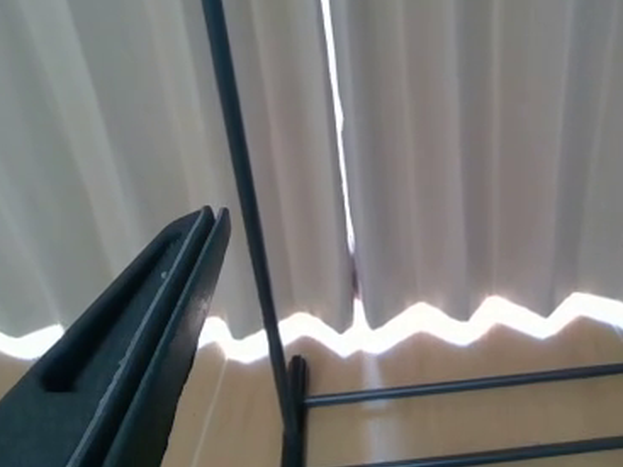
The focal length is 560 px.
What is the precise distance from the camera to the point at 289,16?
927 mm

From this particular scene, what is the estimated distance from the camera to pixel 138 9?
94.9cm

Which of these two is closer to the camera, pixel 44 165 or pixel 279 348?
pixel 279 348

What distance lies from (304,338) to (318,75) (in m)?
0.56

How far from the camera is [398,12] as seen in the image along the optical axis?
0.90 m

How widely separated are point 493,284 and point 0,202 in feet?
3.28

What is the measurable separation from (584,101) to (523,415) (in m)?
0.57

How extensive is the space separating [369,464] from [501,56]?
72.5 centimetres

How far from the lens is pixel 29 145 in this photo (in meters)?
1.10

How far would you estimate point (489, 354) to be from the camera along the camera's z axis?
43.16 inches

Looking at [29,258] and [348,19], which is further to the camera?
[29,258]

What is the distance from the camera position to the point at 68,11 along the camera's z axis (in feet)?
3.15

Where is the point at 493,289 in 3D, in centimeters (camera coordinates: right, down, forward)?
(39.2, 12.0, 115.8)

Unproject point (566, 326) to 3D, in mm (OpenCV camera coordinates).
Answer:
(545, 200, 1125)

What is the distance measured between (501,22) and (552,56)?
104 millimetres

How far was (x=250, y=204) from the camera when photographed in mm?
775

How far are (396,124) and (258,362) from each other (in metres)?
0.56

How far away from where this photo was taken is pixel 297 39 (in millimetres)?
942

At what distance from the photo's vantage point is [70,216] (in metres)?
1.17

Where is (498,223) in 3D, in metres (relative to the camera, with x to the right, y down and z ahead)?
(0.373, -0.021, 1.071)
